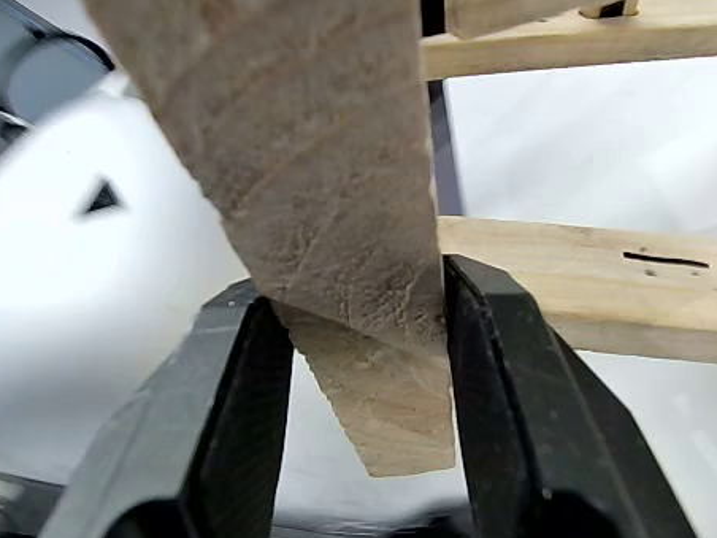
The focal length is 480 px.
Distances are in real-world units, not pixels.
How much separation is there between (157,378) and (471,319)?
0.046 metres

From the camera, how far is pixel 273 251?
72mm

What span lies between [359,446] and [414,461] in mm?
21

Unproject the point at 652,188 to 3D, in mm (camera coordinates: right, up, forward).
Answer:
(198, 55, 323)

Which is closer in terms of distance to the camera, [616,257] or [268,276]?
[268,276]

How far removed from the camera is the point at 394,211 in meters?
0.068

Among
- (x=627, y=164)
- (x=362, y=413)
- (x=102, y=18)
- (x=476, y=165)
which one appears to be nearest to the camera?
(x=102, y=18)

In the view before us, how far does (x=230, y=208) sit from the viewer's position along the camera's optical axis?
0.067m

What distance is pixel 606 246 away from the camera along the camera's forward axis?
0.155 metres

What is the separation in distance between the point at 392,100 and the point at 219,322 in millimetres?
41

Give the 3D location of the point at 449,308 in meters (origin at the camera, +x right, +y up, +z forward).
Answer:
(0.016, -0.007, 0.085)

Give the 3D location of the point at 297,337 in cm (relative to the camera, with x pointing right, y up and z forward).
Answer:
(-1.1, -1.2, 8.6)

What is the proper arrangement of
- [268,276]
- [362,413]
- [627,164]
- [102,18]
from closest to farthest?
[102,18], [268,276], [362,413], [627,164]

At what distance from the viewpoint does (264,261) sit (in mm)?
73

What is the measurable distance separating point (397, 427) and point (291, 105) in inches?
3.41

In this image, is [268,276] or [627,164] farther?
[627,164]

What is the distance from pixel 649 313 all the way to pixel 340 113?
0.392 ft

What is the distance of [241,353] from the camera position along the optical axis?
6.7 cm

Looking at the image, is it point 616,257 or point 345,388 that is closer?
point 345,388

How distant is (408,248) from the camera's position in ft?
0.239

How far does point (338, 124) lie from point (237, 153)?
0.045ft

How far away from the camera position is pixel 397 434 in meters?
0.122

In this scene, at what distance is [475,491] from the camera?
72 millimetres
